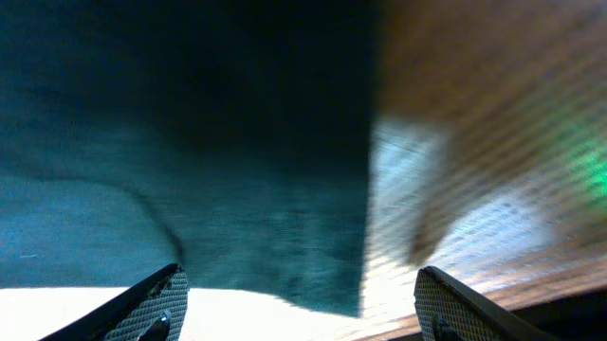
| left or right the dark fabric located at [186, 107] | Left |
